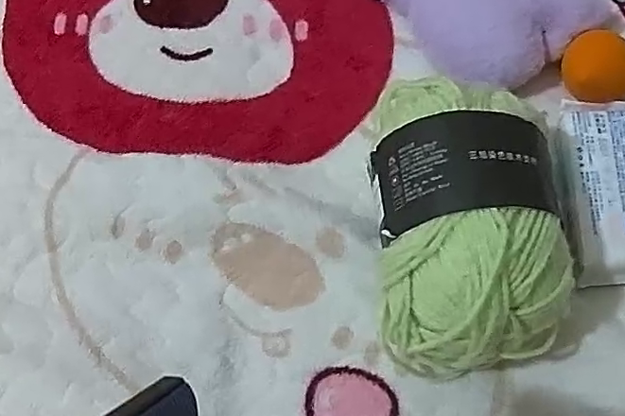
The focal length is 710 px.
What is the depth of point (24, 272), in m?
0.303
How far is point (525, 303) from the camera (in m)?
0.257
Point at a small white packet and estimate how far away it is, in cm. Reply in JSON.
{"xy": [617, 196], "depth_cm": 32.3}
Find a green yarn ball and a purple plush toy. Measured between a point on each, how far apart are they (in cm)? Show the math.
Green yarn ball: at (471, 229), depth ≈ 25.4 cm
Purple plush toy: at (490, 16), depth ≈ 34.0 cm
Difference in the image plane ≈ 10.6 cm
Depth difference = 34.0 - 25.4 = 8.6 cm
Distance = √(difference in the image plane² + depth difference²) = √(10.6² + 8.6²) = 13.6 cm
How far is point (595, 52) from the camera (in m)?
0.338
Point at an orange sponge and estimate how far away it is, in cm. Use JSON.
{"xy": [600, 65], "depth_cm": 33.6}
